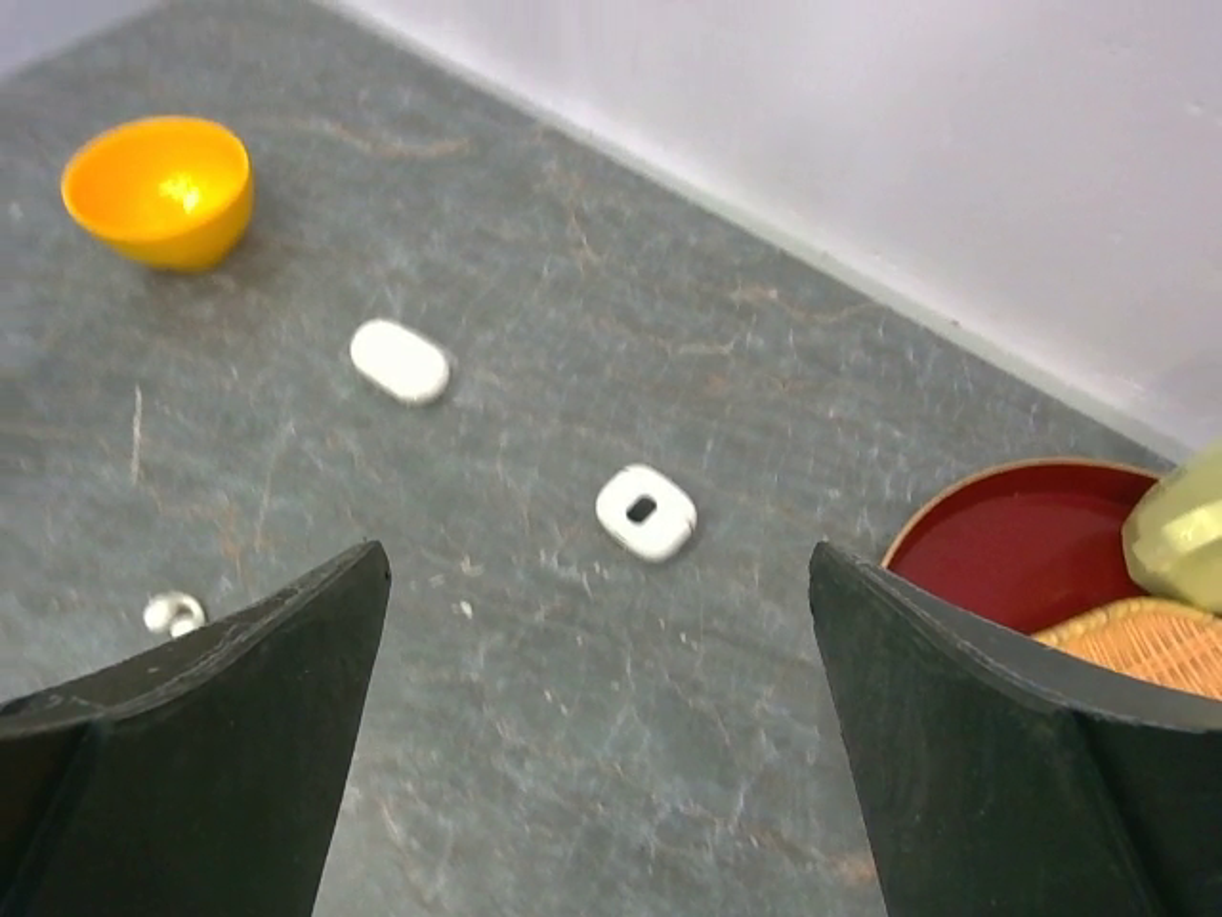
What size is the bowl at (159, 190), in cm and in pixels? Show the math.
True size ≈ 11.3 cm
Edge pixels: (62, 194), (252, 194)
Apparent size = 252 - 62 = 190 px
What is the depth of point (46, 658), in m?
0.374
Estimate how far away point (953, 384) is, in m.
0.499
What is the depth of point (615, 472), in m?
0.449
